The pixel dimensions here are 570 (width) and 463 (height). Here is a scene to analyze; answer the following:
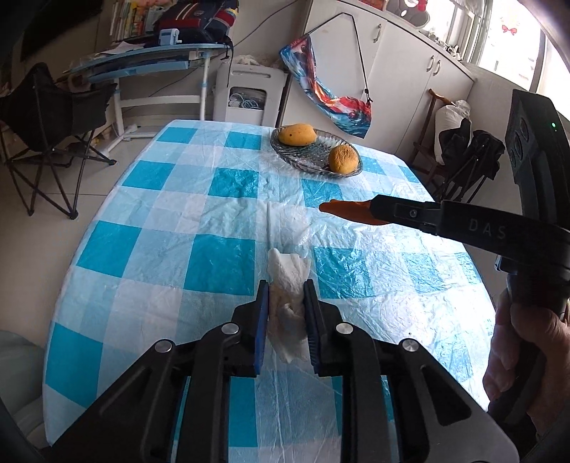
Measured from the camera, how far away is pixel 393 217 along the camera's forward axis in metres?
0.133

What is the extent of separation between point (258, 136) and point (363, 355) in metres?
0.347

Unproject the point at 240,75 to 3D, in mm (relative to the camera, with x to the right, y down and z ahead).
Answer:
(-215, -784, 887)

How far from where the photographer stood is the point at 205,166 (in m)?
0.259

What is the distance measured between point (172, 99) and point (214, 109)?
10.42 inches

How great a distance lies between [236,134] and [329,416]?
37.9cm

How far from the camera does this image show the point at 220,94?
3.124 feet

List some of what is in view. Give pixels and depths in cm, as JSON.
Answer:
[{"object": "crumpled white tissue", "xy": [288, 285], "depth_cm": 12.1}, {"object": "checked tablecloth", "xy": [228, 246], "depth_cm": 18.8}]

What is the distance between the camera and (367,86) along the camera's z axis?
94.8 cm

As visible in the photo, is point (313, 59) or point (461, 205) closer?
point (461, 205)

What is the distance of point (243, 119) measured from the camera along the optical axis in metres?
1.089

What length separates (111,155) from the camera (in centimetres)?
92.6

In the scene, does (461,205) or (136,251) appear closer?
(461,205)

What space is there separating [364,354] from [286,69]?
4.004 ft

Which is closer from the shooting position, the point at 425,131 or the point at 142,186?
the point at 142,186

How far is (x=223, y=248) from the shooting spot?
18.5cm

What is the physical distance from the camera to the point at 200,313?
141 millimetres

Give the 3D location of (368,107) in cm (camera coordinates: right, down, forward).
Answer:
(46.8, -68.6, 100.4)
